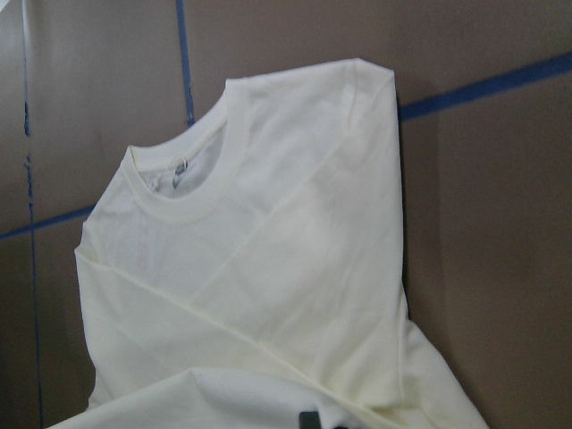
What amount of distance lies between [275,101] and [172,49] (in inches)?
6.41

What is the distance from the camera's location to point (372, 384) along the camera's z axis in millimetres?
282

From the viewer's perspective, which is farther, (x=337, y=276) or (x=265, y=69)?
(x=265, y=69)

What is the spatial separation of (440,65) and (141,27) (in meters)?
0.350

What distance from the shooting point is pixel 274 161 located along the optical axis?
33.8cm

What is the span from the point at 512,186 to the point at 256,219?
193 mm

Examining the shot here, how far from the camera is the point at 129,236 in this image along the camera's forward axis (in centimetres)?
46.6

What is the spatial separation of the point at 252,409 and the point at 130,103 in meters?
0.372

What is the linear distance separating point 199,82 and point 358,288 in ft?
0.825

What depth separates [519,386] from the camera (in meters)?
0.230

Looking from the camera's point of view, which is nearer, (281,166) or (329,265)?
(329,265)

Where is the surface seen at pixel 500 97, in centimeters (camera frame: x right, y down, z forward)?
(12.3, -6.7, 23.8)

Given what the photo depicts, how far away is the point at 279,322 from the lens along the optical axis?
1.079 feet

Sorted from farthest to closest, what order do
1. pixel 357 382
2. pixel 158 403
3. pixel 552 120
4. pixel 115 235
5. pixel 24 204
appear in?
pixel 24 204 > pixel 115 235 > pixel 357 382 > pixel 158 403 > pixel 552 120

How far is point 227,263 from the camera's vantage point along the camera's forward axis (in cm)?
36.7

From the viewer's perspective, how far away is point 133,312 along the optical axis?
45.8 centimetres

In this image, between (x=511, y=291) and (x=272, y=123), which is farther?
(x=272, y=123)

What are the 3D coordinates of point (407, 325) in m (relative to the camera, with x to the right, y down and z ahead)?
(0.078, 0.073, 0.268)

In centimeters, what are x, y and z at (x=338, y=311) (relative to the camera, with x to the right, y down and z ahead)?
(3.7, 7.1, 29.8)

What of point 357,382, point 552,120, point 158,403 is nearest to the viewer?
point 552,120

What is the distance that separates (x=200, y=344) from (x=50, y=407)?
1.195 feet

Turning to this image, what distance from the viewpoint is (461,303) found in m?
0.250

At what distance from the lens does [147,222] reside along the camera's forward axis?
0.445 m
